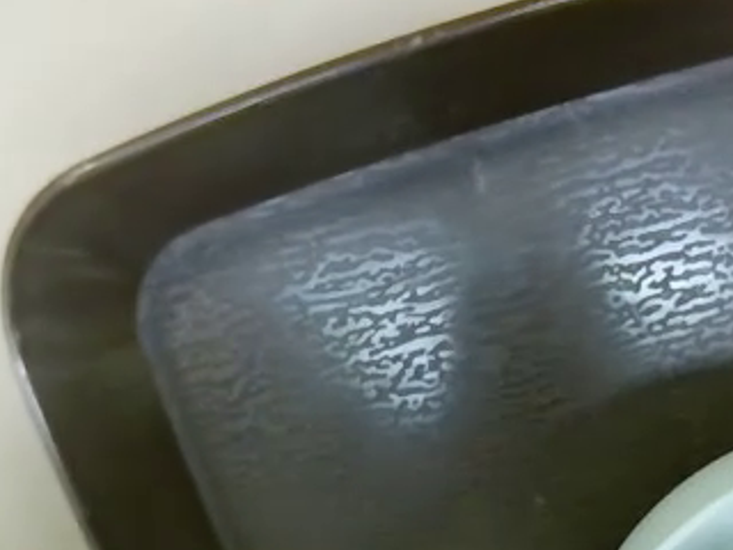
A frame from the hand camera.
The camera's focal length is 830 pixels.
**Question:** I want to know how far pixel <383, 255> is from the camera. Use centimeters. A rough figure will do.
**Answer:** roughly 17 centimeters

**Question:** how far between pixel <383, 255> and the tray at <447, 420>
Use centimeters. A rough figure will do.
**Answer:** roughly 4 centimeters

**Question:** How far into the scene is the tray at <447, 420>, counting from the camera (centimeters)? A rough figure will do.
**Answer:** roughly 17 centimeters

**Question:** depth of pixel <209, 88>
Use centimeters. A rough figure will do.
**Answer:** roughly 17 centimeters

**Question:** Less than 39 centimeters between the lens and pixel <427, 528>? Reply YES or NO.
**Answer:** YES

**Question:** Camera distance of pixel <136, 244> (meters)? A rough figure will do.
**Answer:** roughly 0.17 meters

